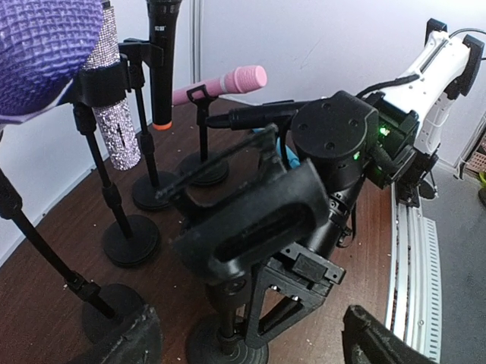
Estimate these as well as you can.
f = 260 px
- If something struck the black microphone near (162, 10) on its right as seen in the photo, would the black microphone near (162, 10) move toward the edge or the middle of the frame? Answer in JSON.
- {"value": "the edge"}
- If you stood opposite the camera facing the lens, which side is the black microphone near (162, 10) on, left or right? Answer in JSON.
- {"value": "right"}
